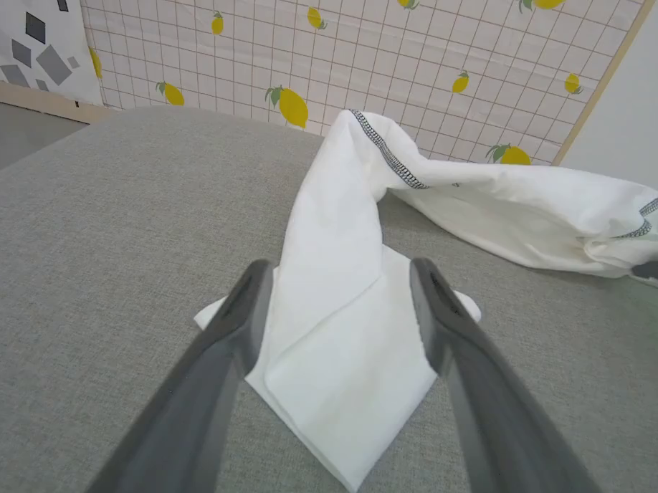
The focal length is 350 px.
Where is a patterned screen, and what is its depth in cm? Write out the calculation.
Location: (314, 64)
Edges: (101, 82), (606, 82)
Span in the image = 606 - 101 = 505 px
Real span: about 129.3 cm
Depth = focal length * real span / span in the image = 350 * 129.3 / 505 = 89.6 cm
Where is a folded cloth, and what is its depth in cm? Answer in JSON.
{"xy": [342, 352], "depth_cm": 20.5}
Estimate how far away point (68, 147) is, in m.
0.340
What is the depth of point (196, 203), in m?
0.297
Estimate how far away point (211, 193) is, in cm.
31.0
